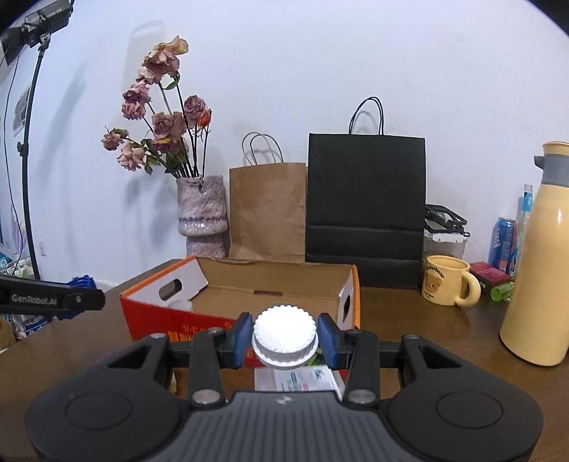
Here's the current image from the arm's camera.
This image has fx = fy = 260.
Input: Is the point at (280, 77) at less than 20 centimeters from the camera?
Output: Nope
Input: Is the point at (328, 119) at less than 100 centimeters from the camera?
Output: Yep
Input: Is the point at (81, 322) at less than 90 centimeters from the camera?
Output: Yep
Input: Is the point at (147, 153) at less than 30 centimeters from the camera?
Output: Nope
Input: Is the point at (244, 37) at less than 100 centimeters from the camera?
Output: Yep
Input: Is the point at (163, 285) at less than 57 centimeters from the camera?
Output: Yep
